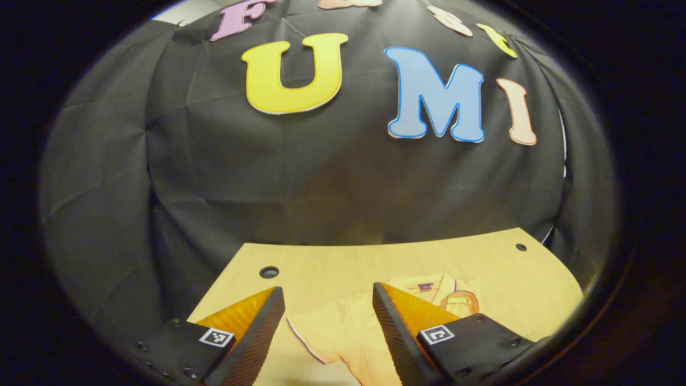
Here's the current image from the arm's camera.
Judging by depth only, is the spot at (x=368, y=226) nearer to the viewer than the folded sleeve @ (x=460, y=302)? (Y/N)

N.

